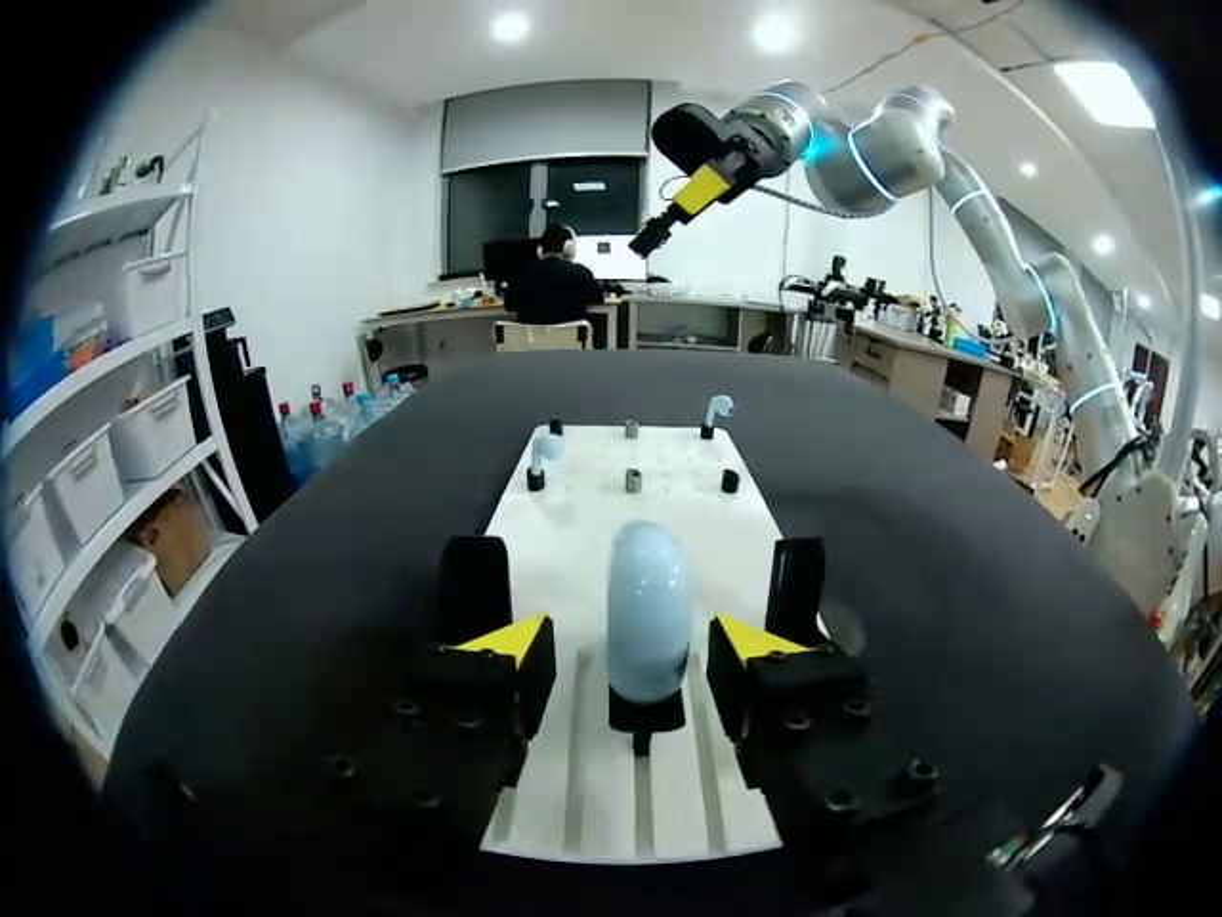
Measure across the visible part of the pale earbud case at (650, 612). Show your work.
True span ≈ 2.3 cm
Edge pixels: (606, 612), (694, 612)
Apparent span = 694 − 606 = 88 px
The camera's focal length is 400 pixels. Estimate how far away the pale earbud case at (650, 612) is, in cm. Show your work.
Depth = focal length × true span ÷ apparent span = 400 × 2.3 ÷ 88 = 10.5 cm
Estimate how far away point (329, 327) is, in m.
1.731
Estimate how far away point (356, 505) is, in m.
0.230
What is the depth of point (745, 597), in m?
0.167
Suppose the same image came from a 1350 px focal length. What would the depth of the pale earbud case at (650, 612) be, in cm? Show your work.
Depth = focal length × true span ÷ apparent span = 1350 × 2.3 ÷ 88 = 35.3 cm
